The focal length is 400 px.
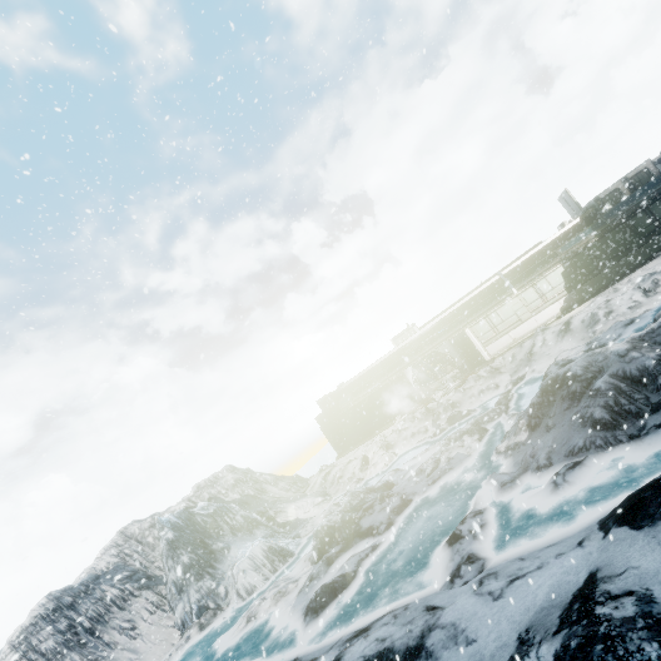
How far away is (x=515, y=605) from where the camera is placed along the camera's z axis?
21.2ft

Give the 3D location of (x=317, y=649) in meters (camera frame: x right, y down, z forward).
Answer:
(-0.32, 8.13, 9.71)

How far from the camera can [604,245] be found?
2432cm

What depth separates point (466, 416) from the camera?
21704mm

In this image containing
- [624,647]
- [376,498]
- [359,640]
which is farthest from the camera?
[376,498]

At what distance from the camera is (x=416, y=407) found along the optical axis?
28.8 meters

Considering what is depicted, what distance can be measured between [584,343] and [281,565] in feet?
60.4

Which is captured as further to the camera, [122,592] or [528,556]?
[122,592]

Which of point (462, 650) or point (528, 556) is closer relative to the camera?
point (462, 650)

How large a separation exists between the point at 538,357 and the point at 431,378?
47.5 ft

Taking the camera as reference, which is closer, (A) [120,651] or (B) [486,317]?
(A) [120,651]

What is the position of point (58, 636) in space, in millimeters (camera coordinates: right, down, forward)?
(-12281, 13914, 17750)

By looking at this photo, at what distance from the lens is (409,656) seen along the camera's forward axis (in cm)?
689

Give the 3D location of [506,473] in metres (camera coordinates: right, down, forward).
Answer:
(5.45, 4.47, 11.93)

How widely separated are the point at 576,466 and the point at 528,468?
65.7 inches

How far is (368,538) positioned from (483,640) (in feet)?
28.5

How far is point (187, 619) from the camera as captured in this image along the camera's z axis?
18.4 metres

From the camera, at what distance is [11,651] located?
1676 centimetres

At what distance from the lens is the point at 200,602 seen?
1828 centimetres

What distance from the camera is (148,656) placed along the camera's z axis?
56.8 feet

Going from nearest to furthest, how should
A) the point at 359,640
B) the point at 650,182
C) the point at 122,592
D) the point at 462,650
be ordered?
1. the point at 462,650
2. the point at 359,640
3. the point at 122,592
4. the point at 650,182

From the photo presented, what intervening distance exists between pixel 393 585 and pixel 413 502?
4.57 metres

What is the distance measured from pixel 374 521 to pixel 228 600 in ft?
29.3
